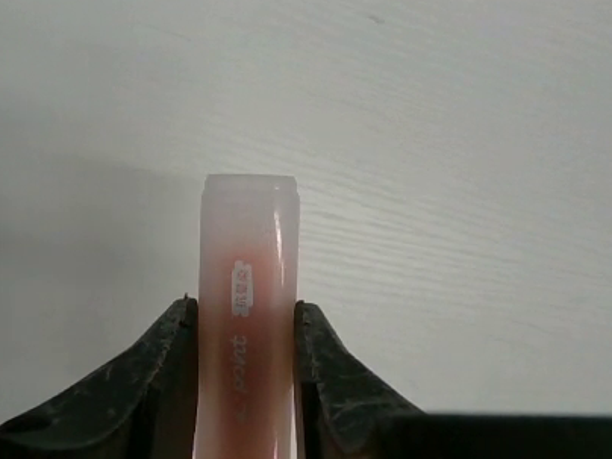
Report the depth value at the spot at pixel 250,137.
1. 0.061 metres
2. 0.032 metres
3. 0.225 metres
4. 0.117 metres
3.
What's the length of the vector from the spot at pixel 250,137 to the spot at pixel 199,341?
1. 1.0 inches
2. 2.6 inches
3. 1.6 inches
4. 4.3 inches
4.
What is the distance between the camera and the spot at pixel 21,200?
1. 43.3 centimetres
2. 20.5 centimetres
2.
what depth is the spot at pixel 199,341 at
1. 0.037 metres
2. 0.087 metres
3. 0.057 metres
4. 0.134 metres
4.
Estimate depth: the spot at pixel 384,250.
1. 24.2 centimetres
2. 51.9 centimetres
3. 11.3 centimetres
1.
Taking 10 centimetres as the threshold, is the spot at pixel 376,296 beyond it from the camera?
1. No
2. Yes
2.
